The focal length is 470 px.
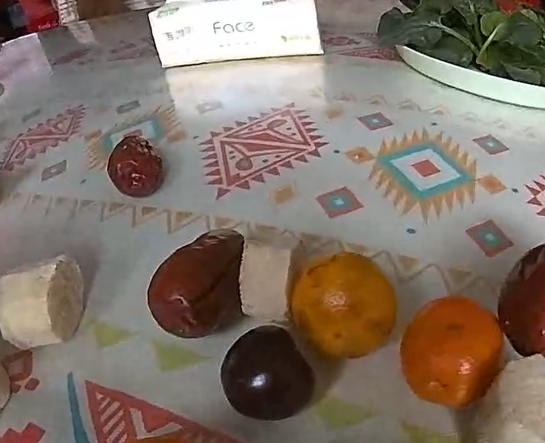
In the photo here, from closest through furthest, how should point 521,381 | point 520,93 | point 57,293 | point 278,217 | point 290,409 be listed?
1. point 521,381
2. point 290,409
3. point 57,293
4. point 278,217
5. point 520,93

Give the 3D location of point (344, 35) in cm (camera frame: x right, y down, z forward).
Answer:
(7.5, -18.5, 42.8)

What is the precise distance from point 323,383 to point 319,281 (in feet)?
0.111

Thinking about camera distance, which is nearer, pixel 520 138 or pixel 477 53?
pixel 520 138

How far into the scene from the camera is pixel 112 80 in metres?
0.406

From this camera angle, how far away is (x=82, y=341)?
0.537 ft

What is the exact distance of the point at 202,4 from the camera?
0.361m

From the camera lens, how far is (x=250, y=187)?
0.231 meters

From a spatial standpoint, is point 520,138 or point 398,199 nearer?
point 398,199

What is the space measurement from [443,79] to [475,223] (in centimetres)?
16.2

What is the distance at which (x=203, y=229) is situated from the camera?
0.209m

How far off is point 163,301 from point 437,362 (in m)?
0.086

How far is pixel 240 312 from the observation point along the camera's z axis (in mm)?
156

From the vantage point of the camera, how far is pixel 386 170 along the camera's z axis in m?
0.234

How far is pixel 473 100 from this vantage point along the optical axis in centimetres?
30.1

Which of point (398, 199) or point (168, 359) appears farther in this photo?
point (398, 199)

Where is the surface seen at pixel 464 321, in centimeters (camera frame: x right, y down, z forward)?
(5.5, 2.4, 12.1)

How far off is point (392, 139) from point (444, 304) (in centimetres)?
14.9

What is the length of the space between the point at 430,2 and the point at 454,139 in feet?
0.523

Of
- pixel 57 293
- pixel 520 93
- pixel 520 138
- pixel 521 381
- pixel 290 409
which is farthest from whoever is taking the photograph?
pixel 520 93

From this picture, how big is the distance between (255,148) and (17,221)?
0.465 feet

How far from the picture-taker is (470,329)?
0.119m

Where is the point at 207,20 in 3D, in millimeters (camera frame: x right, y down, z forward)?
(-45, -171, 363)
